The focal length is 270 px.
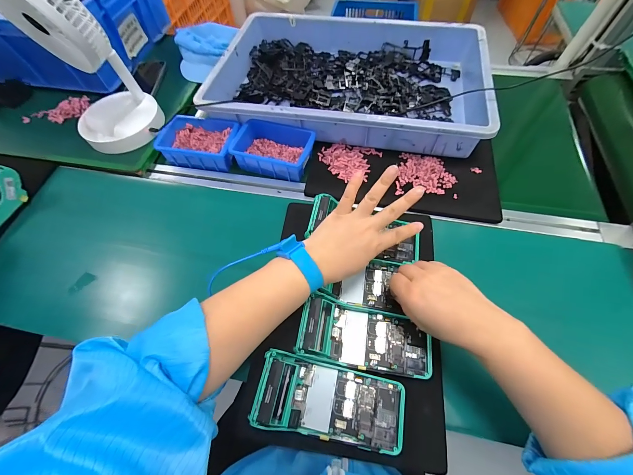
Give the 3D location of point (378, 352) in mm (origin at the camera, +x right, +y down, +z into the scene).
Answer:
(81, 149, 353)

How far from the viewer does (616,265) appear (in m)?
0.417

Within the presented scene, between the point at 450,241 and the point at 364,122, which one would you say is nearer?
the point at 364,122

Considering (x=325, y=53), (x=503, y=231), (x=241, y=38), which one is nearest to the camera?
(x=503, y=231)

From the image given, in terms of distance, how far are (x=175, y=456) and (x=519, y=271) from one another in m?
0.624

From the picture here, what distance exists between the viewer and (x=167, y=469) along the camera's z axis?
0.195m

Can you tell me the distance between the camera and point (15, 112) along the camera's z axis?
24.02 inches

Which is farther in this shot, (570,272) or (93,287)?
(93,287)

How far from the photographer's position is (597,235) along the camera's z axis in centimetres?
44.9

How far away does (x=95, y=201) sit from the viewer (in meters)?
0.597

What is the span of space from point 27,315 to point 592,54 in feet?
4.234

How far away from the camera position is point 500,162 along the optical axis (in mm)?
853

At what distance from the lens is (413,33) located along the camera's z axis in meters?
0.628

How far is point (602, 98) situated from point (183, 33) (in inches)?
38.62

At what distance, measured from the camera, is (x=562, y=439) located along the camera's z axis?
236mm

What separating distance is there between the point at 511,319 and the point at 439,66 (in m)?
0.626

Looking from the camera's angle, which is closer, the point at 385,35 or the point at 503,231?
the point at 503,231

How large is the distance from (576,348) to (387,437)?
0.391m

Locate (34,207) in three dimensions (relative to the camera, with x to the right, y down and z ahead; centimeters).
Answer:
(-53.6, -5.8, 51.7)

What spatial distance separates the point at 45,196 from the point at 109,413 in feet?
1.827

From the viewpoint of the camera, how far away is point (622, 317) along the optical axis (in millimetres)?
404

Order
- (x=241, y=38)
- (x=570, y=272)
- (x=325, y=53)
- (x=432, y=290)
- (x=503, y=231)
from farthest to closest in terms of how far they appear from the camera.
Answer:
1. (x=325, y=53)
2. (x=241, y=38)
3. (x=503, y=231)
4. (x=570, y=272)
5. (x=432, y=290)

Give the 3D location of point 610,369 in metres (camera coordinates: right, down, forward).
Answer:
(0.448, 0.200, 0.412)
